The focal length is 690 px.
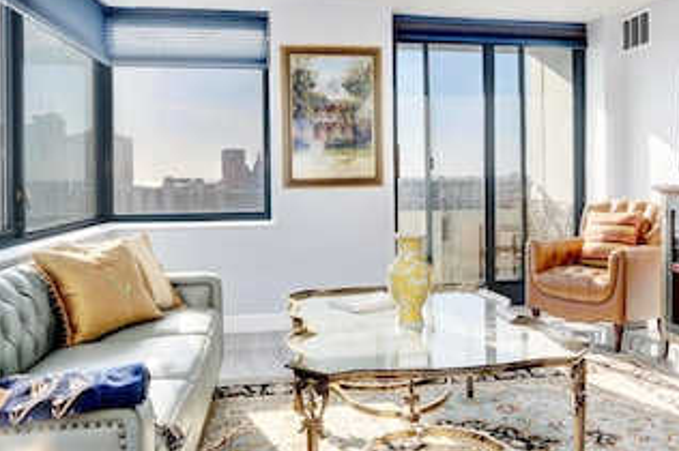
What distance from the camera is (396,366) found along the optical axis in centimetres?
221

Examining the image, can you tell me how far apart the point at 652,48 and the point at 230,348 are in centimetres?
385

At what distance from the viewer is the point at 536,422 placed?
124 inches

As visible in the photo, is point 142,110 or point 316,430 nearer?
point 316,430

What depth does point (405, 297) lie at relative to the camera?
2.78 m

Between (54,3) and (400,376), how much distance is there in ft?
11.0

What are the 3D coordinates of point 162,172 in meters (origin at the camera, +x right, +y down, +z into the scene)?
(-1.39, -0.43, 5.63)

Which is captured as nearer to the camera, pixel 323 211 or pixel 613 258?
pixel 613 258

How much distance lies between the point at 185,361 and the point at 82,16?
3.07 m

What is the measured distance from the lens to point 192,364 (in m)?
2.74

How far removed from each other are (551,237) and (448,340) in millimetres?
3722

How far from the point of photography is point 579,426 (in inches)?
87.9

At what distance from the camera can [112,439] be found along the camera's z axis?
1.68m

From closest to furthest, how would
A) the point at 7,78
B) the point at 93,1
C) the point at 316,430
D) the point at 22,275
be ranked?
1. the point at 316,430
2. the point at 22,275
3. the point at 7,78
4. the point at 93,1

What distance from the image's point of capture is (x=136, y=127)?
560cm

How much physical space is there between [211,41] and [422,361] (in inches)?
157

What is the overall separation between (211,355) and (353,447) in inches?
30.5

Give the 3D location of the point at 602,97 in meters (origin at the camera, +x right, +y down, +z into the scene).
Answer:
(2.22, -1.08, 5.52)

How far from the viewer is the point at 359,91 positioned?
531 cm

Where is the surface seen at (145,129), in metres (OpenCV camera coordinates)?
(-1.52, -0.77, 5.61)

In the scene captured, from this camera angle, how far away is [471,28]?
567 centimetres

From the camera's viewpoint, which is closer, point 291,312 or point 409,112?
point 291,312

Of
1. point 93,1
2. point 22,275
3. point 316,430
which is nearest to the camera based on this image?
point 316,430
